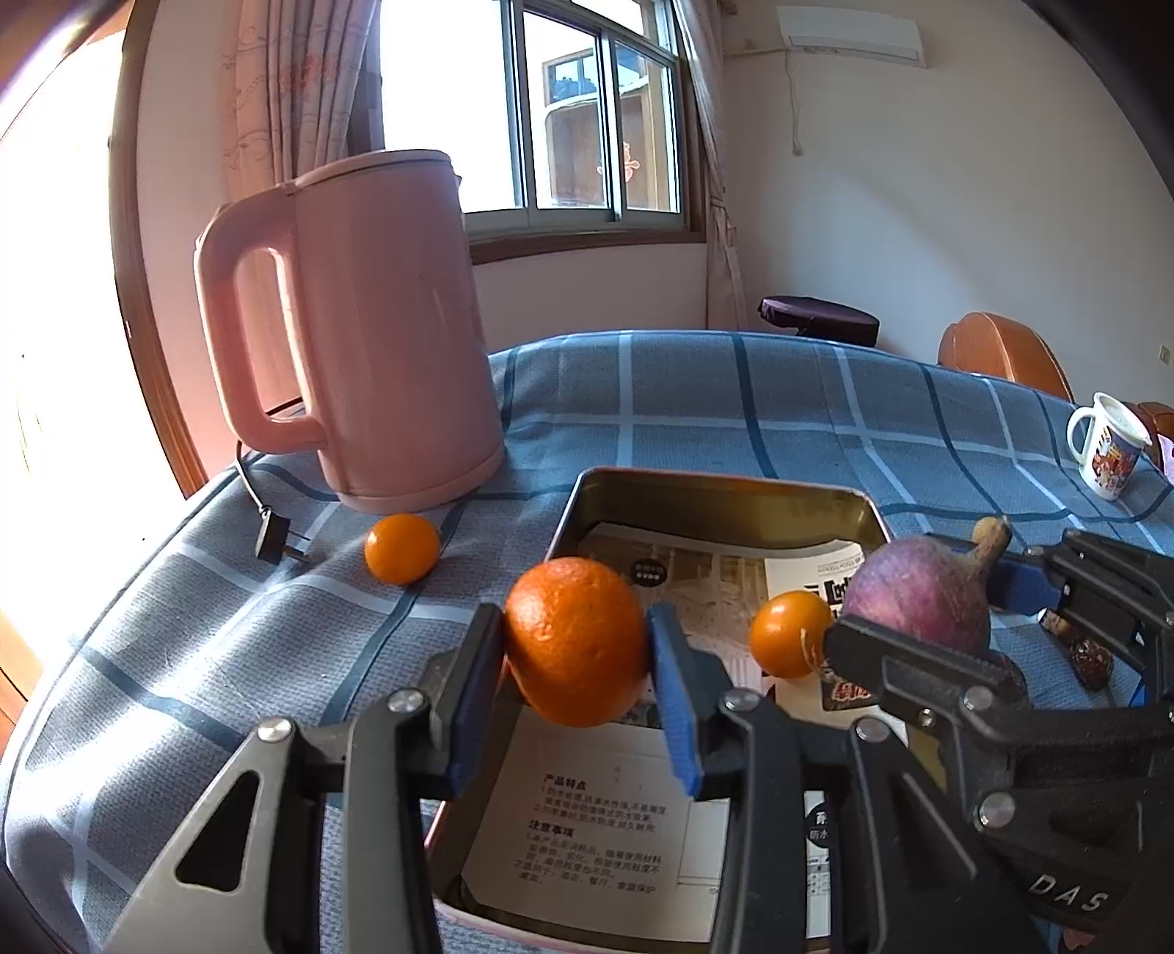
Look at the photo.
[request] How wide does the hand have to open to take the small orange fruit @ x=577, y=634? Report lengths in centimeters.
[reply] 3.6 cm
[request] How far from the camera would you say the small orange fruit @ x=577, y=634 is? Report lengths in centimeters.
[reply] 10.2 cm
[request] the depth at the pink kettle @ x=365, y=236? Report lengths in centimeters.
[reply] 19.7 cm
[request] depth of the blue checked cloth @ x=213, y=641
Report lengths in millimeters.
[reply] 176 mm
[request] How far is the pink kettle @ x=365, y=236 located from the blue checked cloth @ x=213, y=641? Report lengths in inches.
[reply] 9.3 in
